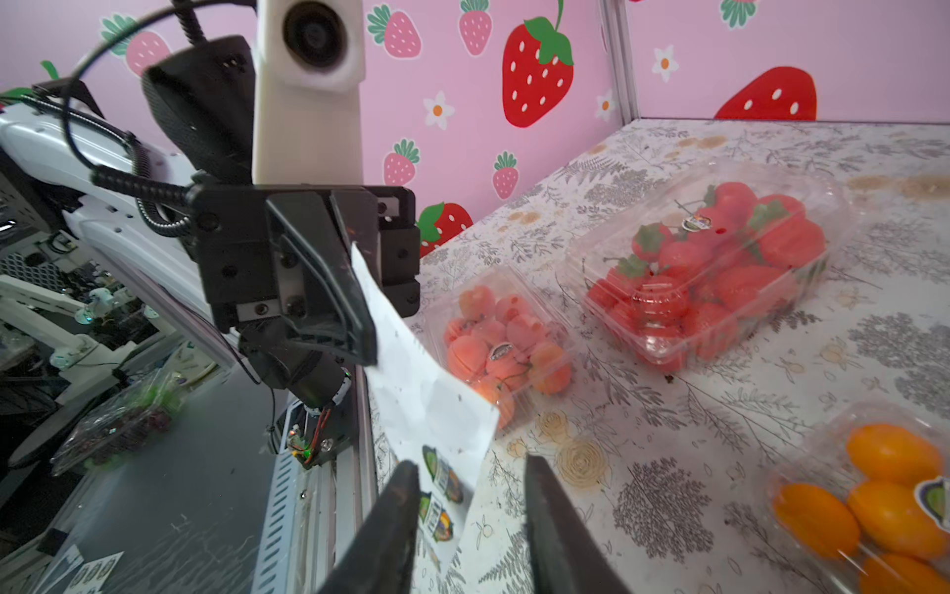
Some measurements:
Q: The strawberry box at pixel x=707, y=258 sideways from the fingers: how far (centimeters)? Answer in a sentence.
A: To be in line with the strawberry box at pixel x=707, y=258, the fingertips should slide 20.4 cm to the right.
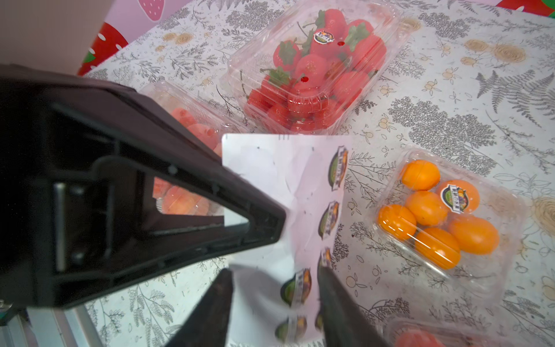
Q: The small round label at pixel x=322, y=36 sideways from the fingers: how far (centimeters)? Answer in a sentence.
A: To be in line with the small round label at pixel x=322, y=36, the fingertips should slide 5.2 cm to the right.
